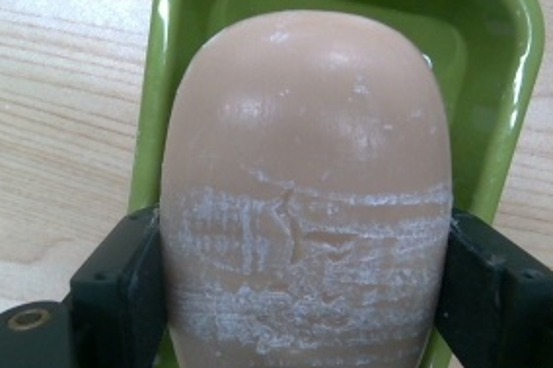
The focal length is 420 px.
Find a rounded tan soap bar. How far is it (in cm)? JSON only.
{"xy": [304, 184], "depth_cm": 6.9}
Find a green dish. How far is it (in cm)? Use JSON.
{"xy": [474, 28], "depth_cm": 11.5}
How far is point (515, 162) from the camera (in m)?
0.136
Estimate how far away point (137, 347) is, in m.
0.070
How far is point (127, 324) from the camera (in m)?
0.067
